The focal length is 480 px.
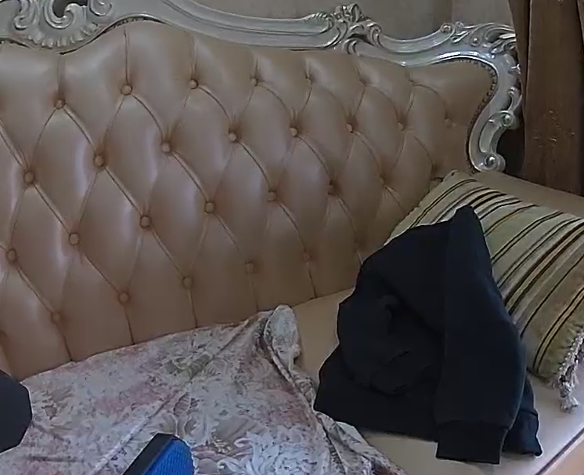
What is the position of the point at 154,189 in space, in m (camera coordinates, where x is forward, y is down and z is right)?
(0.863, -0.091, -0.255)

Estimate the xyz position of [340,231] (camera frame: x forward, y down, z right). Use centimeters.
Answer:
(106.7, -1.3, 10.6)

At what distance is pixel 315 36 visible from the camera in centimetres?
113.5

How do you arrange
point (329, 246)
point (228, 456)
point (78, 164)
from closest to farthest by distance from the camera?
point (228, 456)
point (78, 164)
point (329, 246)

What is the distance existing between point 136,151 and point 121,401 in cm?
42.0

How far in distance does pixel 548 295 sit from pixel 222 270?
0.617 m

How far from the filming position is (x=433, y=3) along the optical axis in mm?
1295

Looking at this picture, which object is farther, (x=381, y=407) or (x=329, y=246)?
(x=329, y=246)

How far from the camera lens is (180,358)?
77.6 centimetres

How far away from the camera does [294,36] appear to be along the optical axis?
1.108m

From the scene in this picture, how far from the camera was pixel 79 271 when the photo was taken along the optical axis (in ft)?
2.657

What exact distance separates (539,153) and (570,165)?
95mm

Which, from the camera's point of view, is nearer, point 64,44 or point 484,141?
point 64,44

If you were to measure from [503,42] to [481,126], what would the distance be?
0.810 feet

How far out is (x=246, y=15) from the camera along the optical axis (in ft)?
3.598

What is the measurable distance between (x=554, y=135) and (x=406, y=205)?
0.412 metres

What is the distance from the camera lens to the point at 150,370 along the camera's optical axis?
0.746 metres

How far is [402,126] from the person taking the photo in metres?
1.084

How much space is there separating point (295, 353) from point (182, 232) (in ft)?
1.052

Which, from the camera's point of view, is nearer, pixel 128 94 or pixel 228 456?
pixel 228 456

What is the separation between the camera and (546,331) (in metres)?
0.646

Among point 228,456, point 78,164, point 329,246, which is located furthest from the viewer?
point 329,246

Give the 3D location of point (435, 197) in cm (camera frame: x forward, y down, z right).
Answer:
(108.3, -9.7, 33.0)
